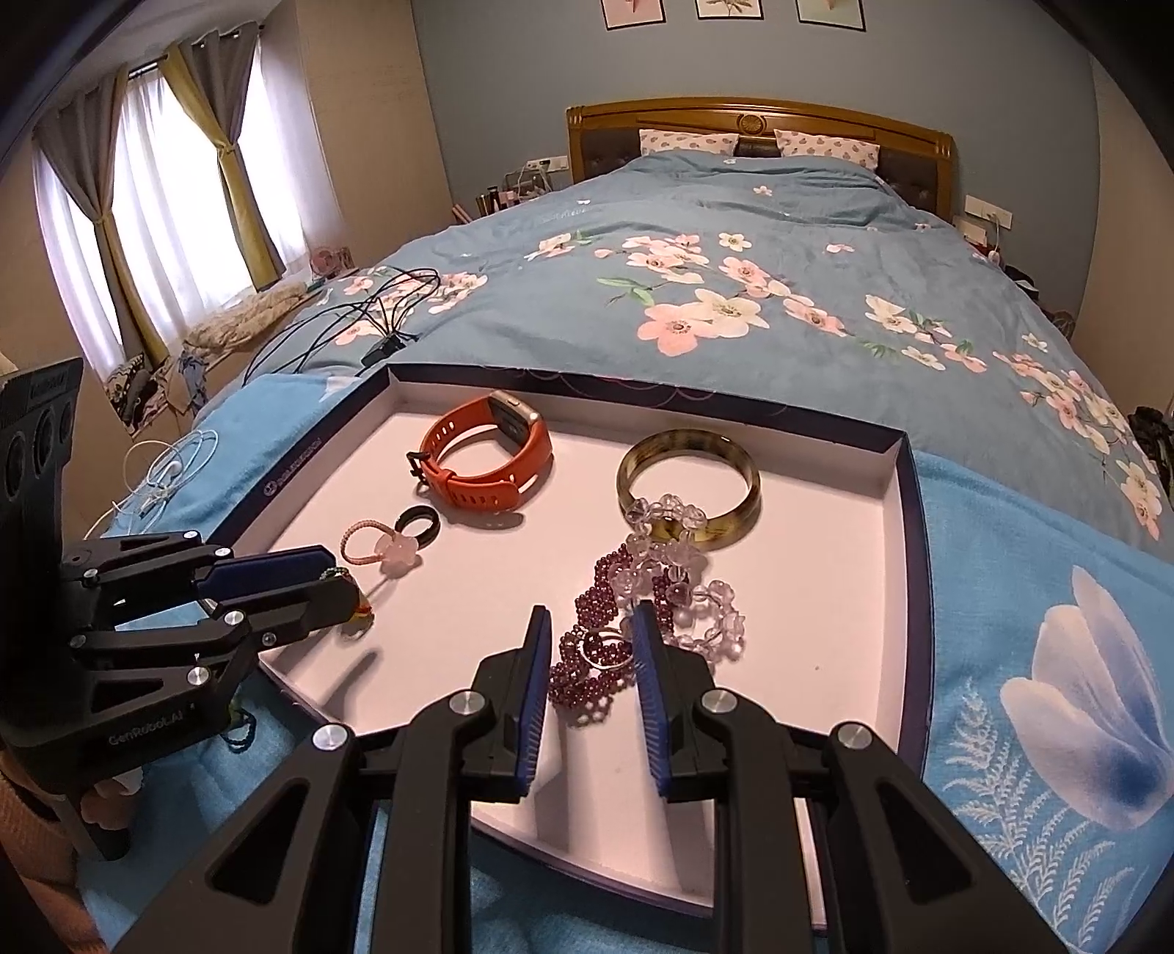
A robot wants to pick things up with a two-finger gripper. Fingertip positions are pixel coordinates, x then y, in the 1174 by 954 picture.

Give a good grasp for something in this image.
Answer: [[423, 506], [558, 435]]

